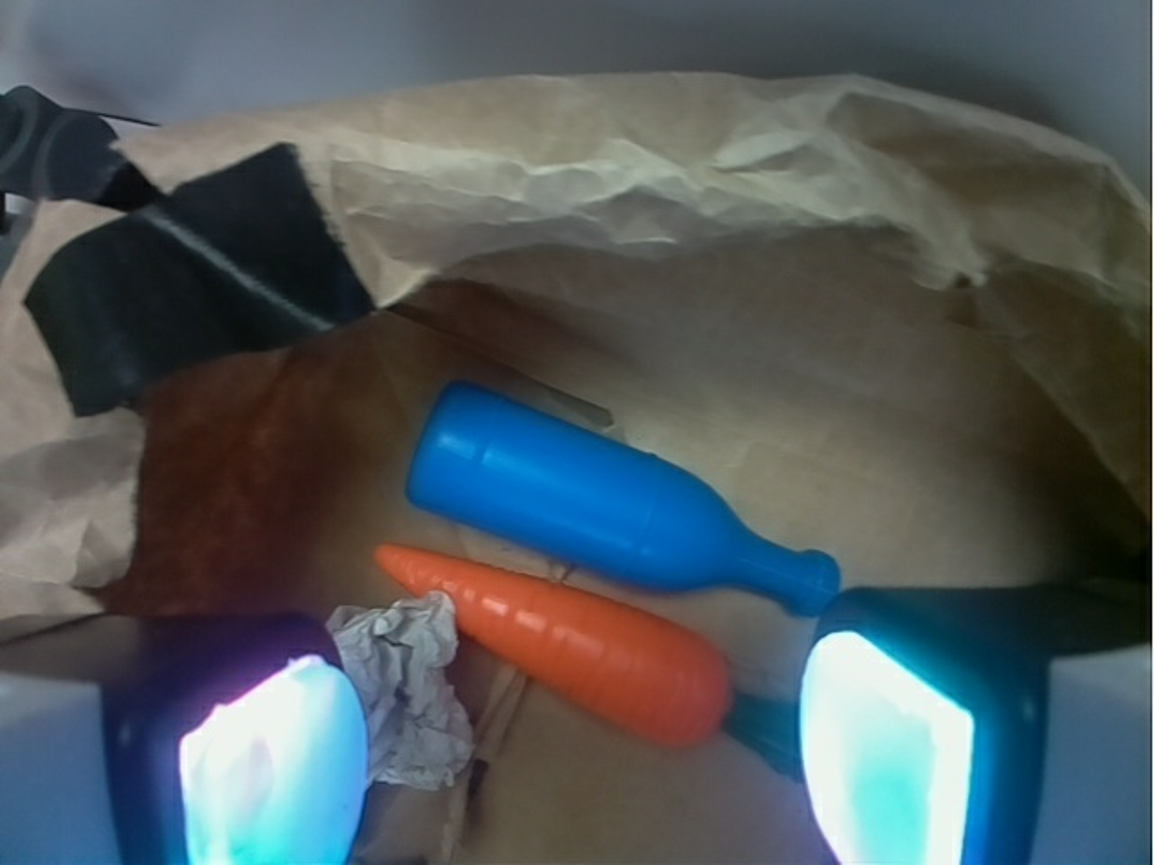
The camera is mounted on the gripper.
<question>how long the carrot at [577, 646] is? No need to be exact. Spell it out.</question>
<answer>ten centimetres</answer>
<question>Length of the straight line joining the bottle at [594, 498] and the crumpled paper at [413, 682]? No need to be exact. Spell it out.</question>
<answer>six centimetres</answer>
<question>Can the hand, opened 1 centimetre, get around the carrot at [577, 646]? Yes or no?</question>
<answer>no</answer>
